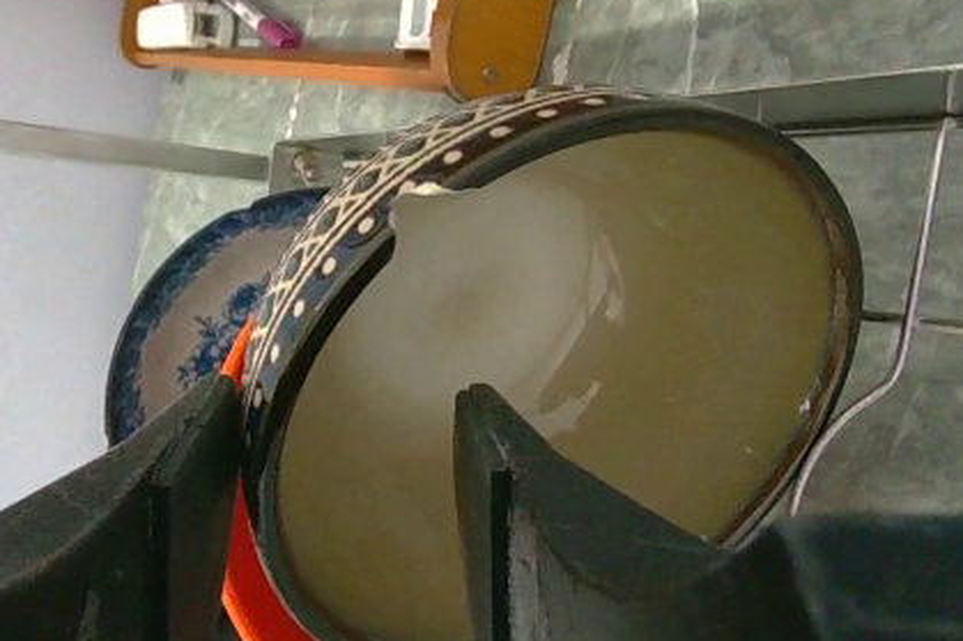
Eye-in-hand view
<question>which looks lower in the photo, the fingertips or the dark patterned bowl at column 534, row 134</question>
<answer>The fingertips are lower in the photo.</answer>
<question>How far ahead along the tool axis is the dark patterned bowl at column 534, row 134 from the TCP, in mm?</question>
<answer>Still 18 mm.</answer>
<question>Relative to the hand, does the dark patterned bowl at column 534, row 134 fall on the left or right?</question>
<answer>The answer is right.</answer>
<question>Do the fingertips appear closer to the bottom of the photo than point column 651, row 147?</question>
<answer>Yes.</answer>
